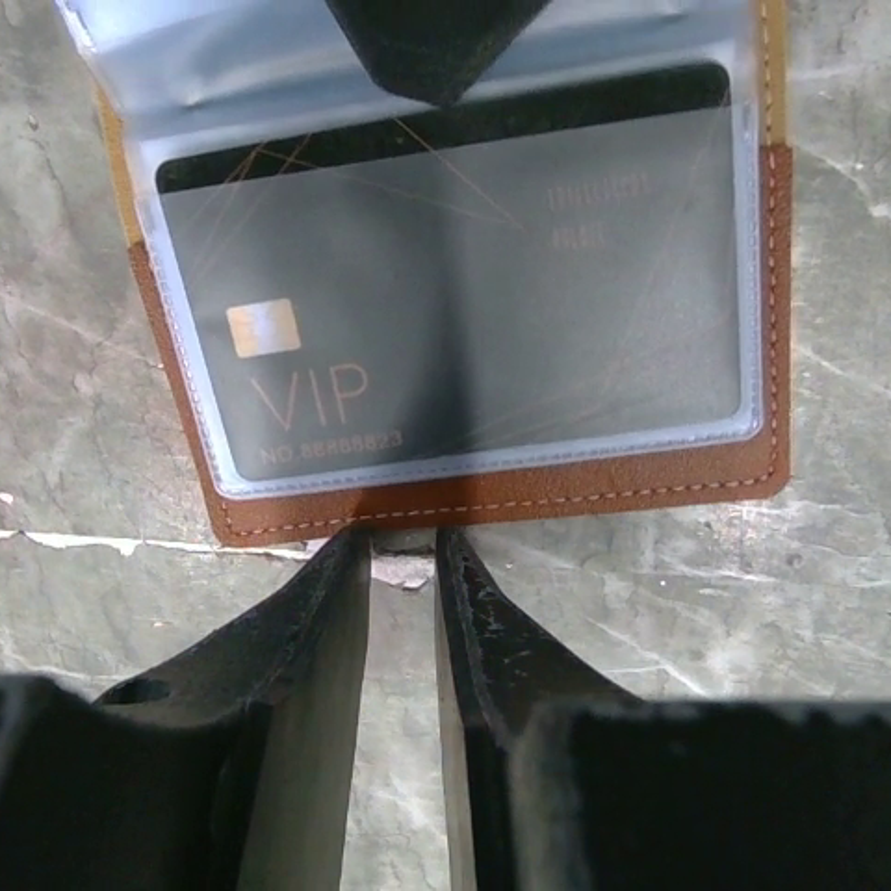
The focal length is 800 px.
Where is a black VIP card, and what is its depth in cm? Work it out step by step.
Pixel: (461, 264)
Opposite edges: (197, 330), (735, 238)
Apparent size = sqrt((735 - 197)**2 + (330 - 238)**2) = 546 px
Real size ~ 8.5 cm
Distance from the camera = focal length * real size / apparent size = 800 * 8.5 / 546 = 12.5 cm
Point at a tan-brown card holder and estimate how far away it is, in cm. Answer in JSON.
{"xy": [734, 472], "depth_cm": 13.8}
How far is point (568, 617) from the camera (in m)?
0.158
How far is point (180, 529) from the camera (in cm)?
15.7
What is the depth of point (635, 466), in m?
0.137
